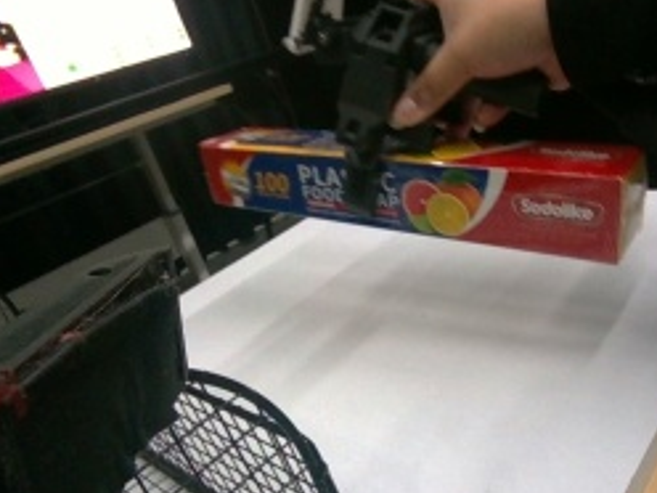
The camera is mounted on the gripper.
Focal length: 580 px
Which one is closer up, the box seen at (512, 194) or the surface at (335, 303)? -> the box seen at (512, 194)
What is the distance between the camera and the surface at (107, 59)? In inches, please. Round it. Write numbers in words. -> seventy-one inches
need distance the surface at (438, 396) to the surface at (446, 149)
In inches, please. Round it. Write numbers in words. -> six inches
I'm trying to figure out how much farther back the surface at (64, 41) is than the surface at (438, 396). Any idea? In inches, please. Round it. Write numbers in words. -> fifty-four inches
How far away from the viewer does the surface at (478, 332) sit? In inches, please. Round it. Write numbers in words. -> sixteen inches
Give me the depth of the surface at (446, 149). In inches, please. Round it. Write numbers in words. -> fourteen inches
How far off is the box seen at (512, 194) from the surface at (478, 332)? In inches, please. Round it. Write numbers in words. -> five inches
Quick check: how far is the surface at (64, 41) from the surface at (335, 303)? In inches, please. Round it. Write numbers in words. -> sixty-one inches
